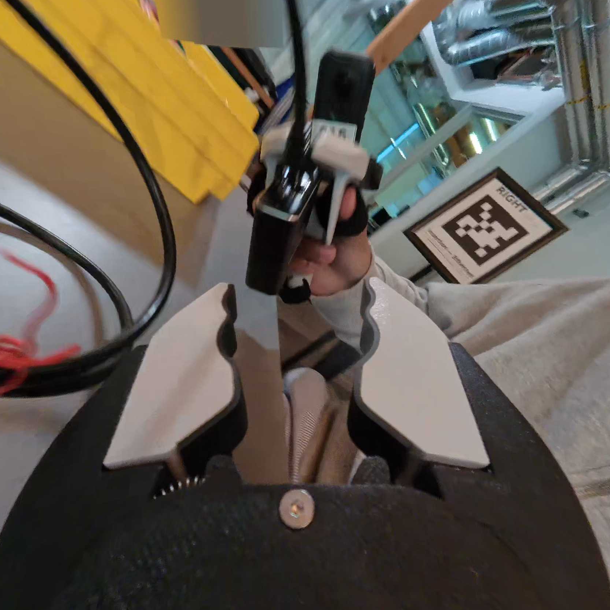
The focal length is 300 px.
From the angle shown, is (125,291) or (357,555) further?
(125,291)

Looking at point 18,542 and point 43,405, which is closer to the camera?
point 18,542

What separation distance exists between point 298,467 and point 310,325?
1.970 metres

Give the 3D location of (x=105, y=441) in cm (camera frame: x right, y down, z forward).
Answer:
(-4.4, 3.0, 6.4)

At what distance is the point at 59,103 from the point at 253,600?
357 millimetres

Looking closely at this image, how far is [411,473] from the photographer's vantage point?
0.064 meters

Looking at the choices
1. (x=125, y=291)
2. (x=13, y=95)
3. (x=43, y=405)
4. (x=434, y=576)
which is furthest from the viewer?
(x=13, y=95)

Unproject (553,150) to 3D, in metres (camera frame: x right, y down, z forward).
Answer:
(2.222, -1.374, 2.682)

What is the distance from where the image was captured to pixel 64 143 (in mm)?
225

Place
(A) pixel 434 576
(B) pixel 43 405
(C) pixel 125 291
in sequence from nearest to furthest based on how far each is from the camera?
1. (A) pixel 434 576
2. (B) pixel 43 405
3. (C) pixel 125 291

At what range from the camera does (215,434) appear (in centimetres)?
6.8

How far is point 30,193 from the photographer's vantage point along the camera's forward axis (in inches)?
6.89

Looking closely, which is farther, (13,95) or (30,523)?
(13,95)

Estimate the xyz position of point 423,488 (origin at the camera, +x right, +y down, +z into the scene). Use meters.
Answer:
(0.025, 0.039, 0.063)

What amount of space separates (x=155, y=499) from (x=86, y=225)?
8.05 inches

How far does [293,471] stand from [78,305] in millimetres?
244

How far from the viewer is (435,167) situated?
4.160m

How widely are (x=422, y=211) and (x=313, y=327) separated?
168.0 centimetres

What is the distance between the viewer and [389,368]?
8.2 centimetres

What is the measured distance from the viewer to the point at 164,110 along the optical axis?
0.888 ft

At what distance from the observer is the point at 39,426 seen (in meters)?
0.115

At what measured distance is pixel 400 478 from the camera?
0.067 metres

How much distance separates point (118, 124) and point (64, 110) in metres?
0.165
